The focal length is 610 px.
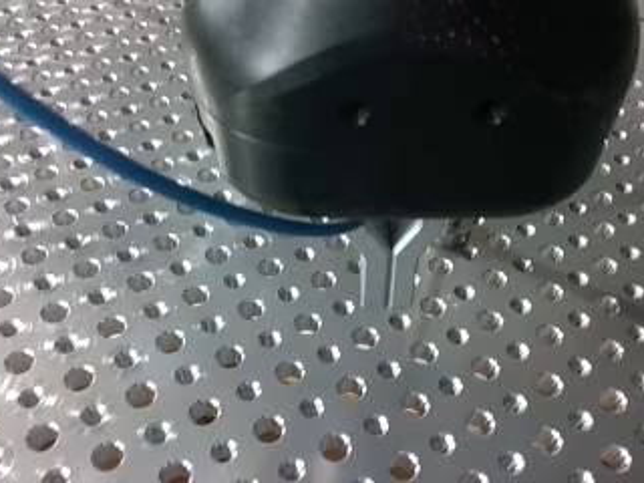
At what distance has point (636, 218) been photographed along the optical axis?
24.9 centimetres

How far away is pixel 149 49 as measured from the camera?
0.320 m

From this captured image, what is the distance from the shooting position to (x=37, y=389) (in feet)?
0.612

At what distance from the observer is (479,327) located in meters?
0.209

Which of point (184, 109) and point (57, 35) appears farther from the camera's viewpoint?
point (57, 35)

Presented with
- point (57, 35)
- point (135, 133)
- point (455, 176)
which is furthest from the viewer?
point (57, 35)

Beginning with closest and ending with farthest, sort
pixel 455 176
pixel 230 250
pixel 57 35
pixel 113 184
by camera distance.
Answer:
pixel 455 176
pixel 230 250
pixel 113 184
pixel 57 35

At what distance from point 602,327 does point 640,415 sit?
3.3 cm

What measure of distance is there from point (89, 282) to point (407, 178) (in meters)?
0.159

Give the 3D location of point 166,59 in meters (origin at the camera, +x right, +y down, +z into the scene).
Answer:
(-0.078, -0.092, 0.314)

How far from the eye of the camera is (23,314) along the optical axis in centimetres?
20.4

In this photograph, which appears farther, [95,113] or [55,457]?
[95,113]

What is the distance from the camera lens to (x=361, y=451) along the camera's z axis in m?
0.177

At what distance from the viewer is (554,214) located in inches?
9.80

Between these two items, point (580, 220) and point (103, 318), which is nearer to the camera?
point (103, 318)

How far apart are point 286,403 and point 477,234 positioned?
10.4 centimetres

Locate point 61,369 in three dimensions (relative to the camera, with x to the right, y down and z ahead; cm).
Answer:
(-8.0, 4.0, 19.1)

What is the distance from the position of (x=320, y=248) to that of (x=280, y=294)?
0.025 meters

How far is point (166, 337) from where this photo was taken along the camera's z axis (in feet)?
0.664

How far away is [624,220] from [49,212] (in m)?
0.227

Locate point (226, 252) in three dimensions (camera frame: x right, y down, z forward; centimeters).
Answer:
(-3.6, 0.4, 22.8)

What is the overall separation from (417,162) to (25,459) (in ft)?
0.485

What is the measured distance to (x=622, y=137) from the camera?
289 millimetres
